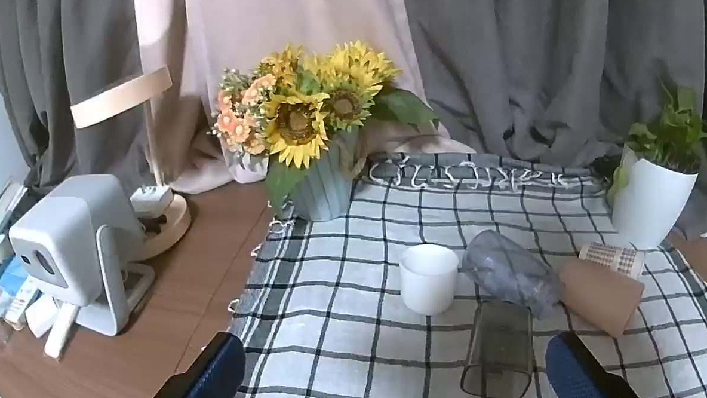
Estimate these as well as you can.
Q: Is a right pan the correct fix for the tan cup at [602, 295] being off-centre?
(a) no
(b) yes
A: b
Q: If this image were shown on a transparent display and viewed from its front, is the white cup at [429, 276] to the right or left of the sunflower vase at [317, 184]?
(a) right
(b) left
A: a
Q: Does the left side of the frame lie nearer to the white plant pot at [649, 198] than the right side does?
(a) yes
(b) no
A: b
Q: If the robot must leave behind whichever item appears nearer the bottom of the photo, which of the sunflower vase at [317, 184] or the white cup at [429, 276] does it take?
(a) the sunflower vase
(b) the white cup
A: a
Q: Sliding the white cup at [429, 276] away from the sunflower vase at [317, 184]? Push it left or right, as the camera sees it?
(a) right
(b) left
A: a
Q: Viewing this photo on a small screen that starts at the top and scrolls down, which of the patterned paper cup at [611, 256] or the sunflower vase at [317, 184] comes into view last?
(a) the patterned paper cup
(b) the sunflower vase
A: a
